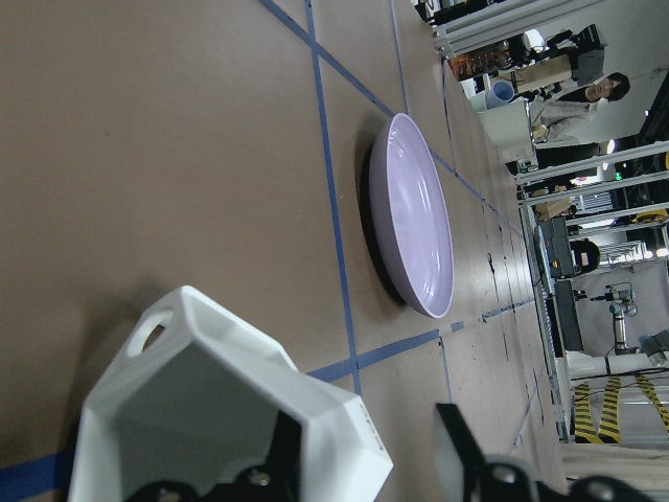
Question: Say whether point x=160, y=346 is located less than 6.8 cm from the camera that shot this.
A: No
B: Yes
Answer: A

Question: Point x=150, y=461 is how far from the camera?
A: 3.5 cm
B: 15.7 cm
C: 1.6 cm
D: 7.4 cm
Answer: B

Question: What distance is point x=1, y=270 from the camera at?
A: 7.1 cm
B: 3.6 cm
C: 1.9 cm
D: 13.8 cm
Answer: D

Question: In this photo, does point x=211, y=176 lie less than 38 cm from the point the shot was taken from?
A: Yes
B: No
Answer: A

